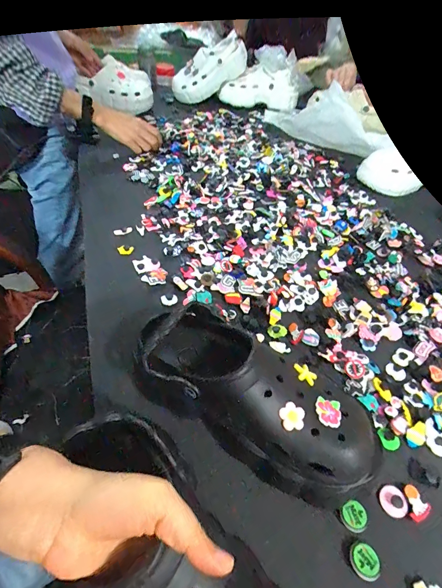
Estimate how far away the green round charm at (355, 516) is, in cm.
30.6
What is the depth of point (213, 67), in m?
1.034
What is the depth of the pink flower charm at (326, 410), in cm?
29.7
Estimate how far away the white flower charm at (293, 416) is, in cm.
29.1
